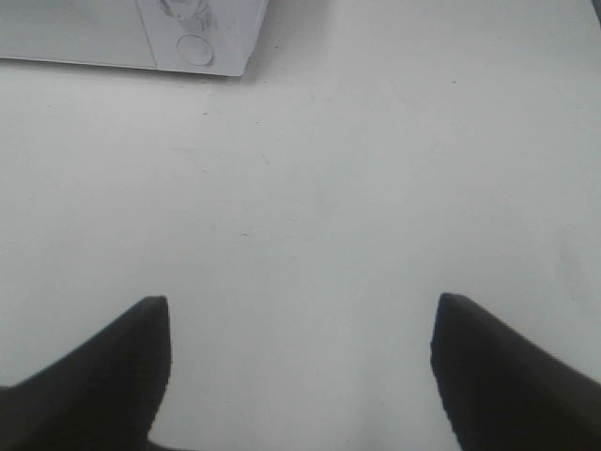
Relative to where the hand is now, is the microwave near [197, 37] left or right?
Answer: left
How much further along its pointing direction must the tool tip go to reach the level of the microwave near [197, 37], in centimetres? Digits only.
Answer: 38.2
